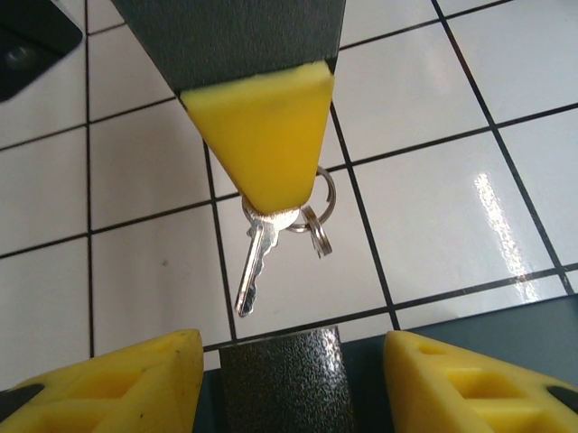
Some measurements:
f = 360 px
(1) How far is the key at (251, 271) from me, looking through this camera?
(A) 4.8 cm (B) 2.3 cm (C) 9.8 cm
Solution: C
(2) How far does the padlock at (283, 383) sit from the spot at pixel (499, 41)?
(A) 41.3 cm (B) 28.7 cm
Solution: B
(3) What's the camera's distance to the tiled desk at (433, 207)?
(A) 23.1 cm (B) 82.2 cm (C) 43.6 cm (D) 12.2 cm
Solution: A
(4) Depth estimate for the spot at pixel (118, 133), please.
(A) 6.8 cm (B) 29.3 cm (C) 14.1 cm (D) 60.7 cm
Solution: B
